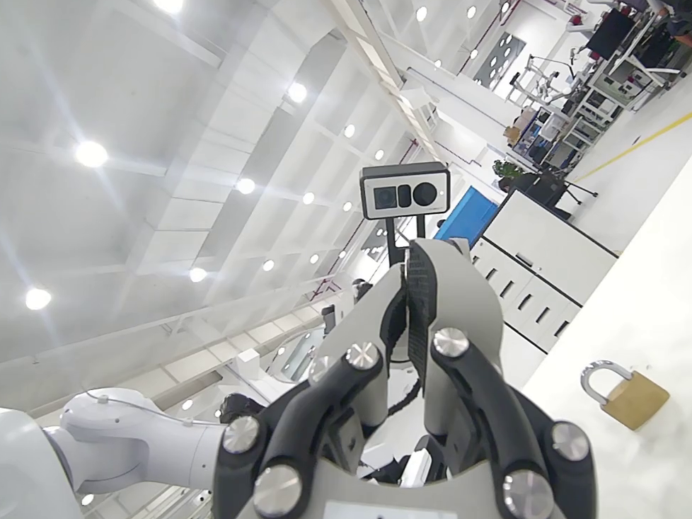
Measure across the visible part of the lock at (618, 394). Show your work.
Physical size ≈ 4.4 cm
Edge pixels: (606, 413), (635, 370)
Size in the image = √((635 - 606)² + (413 - 370)²) = 52 px
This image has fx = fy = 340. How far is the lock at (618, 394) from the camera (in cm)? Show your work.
Distance = focal length · physical size / size in the image = 340 · 4.4 / 52 = 28.8 cm
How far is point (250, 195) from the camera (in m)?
4.650
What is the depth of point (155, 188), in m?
3.711
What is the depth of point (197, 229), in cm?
421.2
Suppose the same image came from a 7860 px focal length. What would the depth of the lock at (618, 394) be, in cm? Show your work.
Distance = focal length · physical size / size in the image = 7860 · 4.4 / 52 = 665.1 cm
